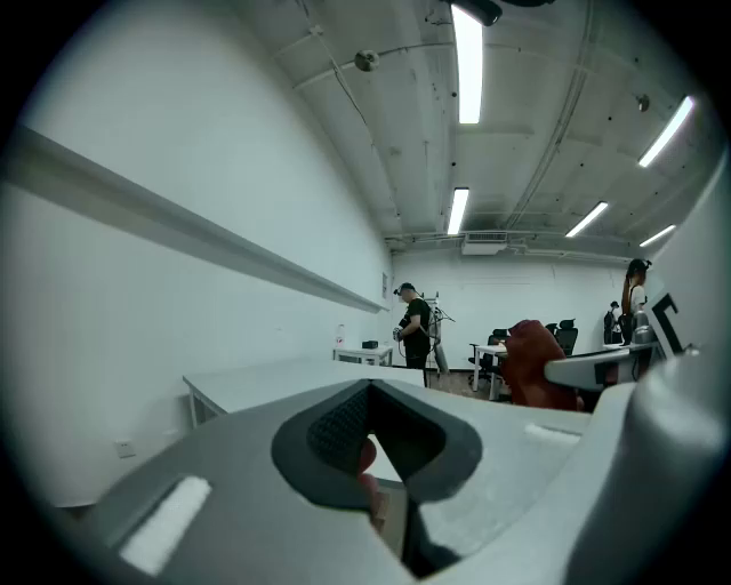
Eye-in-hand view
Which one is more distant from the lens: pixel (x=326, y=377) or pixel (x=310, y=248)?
pixel (x=310, y=248)
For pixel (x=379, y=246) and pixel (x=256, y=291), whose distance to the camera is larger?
pixel (x=379, y=246)
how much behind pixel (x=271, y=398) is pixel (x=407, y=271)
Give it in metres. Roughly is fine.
3.6
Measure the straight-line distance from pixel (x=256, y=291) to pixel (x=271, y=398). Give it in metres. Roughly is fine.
0.7
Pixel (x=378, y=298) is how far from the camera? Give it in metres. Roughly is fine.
3.1
